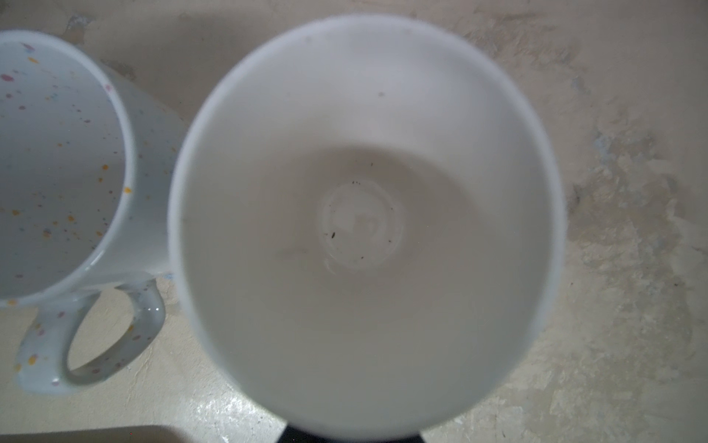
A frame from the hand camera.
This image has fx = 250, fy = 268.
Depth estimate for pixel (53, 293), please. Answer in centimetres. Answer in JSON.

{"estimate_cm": 8.2}

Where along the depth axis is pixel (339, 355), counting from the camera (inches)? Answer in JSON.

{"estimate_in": 2.8}

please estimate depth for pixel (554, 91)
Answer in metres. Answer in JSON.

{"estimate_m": 0.183}

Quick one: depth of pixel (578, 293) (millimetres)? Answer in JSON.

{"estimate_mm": 174}

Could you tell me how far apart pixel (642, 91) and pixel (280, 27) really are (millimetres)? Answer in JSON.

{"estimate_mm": 271}

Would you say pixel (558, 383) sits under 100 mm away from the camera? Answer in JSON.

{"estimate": false}

